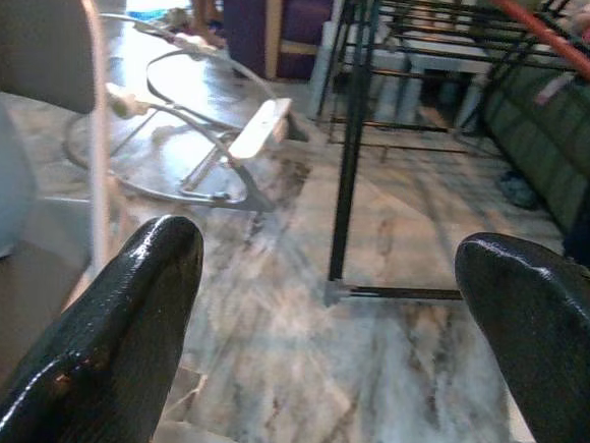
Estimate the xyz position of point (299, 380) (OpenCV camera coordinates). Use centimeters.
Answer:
(1.0, 31.6, 82.5)

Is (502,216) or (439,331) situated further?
(502,216)

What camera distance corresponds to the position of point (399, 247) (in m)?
1.10

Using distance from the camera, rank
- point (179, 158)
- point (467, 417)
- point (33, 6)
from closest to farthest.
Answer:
point (33, 6), point (467, 417), point (179, 158)

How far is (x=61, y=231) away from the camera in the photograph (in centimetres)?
53.8

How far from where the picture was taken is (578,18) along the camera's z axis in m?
1.17

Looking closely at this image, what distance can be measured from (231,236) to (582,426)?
1034 millimetres

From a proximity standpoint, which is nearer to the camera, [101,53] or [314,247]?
[101,53]

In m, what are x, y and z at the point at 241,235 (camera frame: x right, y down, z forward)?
(-0.137, 0.037, 1.082)

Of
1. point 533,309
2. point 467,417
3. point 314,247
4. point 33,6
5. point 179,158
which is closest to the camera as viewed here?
point 533,309

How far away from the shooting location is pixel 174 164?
1.25 meters

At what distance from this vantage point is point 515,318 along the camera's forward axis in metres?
0.08

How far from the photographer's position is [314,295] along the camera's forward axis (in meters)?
0.97

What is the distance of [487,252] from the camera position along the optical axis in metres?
0.09

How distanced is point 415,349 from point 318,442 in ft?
0.96

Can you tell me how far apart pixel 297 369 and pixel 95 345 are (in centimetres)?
83.3

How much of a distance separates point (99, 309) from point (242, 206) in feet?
3.45

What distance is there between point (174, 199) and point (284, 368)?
21.95 inches

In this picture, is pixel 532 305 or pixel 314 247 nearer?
pixel 532 305

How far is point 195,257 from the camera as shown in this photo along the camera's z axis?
0.10 meters

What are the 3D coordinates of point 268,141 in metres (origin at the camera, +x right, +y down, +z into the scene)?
(-0.071, -0.214, 1.114)

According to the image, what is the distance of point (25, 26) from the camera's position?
16.68 inches

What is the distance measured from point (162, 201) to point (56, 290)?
27.10 inches
